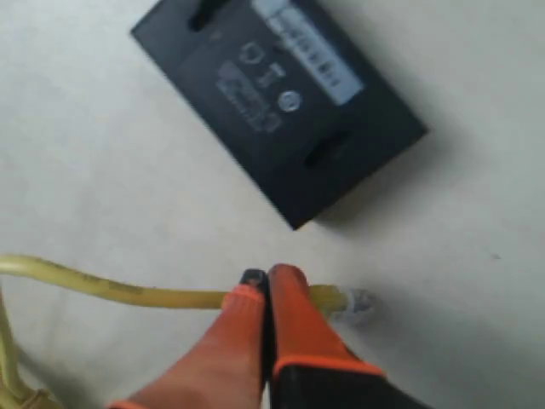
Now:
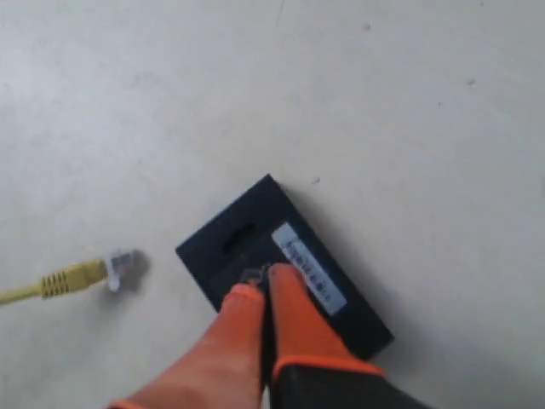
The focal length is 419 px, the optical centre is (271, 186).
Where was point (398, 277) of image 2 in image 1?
[440, 71]
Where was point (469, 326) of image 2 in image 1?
[535, 133]
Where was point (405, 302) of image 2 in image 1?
[448, 104]
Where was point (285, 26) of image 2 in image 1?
out of view
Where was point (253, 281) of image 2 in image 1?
on the gripper
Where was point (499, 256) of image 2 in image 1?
out of view
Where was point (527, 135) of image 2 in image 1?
out of view
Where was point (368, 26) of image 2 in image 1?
out of view
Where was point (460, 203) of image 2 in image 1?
out of view
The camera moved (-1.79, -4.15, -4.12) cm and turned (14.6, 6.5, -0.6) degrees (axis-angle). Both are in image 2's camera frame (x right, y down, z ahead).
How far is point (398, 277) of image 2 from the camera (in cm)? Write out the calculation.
Match in image 1: (440, 71)
Lens distortion: small
Without the rotation = (440, 71) rotated by (-14.6, -6.5, 0.6) degrees = (383, 184)
Parallax in y = 184 - 277 = -93 px
Pixels from centre = 184 - 186 = -2 px
Depth = (focal length × move down - pixels from centre × move ahead) / parallax = (419 × (-4.15) - (-2) × (-4.12)) / (-93) = (-1738.85 - 8.24) / (-93) = -1747.09 / (-93) = 18.8 cm
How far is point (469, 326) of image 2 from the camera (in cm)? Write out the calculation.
Match in image 1: (535, 133)
Lens distortion: small
Without the rotation = (535, 133) rotated by (-14.6, -6.5, 0.6) degrees = (473, 243)
Parallax in y = 243 - 326 = -83 px
Pixels from centre = 243 - 186 = 57 px
Depth = (focal length × move down - pixels from centre × move ahead) / parallax = (419 × (-4.15) - 57 × (-4.12)) / (-83) = (-1738.85 - (-234.84)) / (-83) = -1504.01 / (-83) = 18.1 cm
